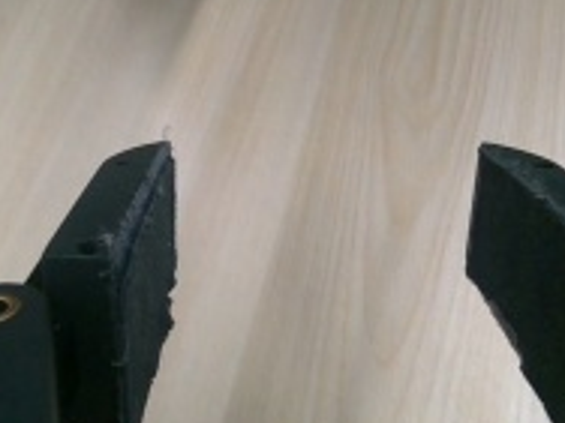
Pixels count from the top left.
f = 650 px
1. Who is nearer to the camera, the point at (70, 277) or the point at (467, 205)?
The point at (70, 277)
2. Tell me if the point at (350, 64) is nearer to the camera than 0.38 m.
Yes
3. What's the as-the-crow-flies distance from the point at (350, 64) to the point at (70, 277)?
About 0.182 m
